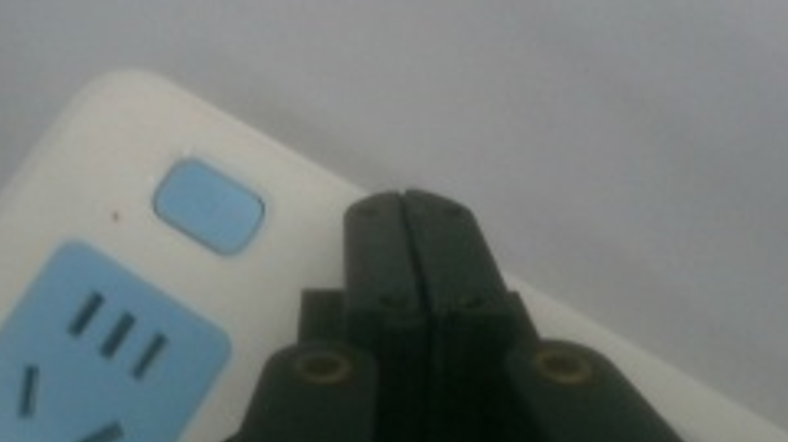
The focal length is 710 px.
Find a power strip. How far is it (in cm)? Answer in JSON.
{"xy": [102, 319], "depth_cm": 11.3}
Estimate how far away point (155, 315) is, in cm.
11.3
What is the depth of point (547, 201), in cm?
14.6
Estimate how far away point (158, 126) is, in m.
0.123
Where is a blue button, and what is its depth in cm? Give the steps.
Position in the image: (207, 204)
Edges: (166, 181), (253, 233)
Size in pixels = sqrt((253 - 166)^2 + (233 - 181)^2) = 101 px
Real size: about 1.7 cm
Distance from the camera = focal length * real size / size in pixels = 710 * 1.7 / 101 = 12.0 cm
